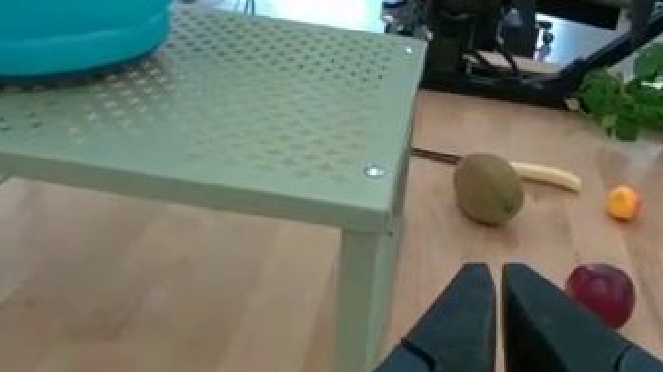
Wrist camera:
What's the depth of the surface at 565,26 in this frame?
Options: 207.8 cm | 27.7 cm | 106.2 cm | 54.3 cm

106.2 cm

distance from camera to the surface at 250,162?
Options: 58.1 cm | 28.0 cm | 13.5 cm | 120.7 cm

28.0 cm

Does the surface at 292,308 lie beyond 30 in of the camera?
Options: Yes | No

No

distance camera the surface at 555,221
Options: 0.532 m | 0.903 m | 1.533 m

0.532 m

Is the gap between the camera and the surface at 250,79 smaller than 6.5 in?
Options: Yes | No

No

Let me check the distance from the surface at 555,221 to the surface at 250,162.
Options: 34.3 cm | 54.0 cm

34.3 cm

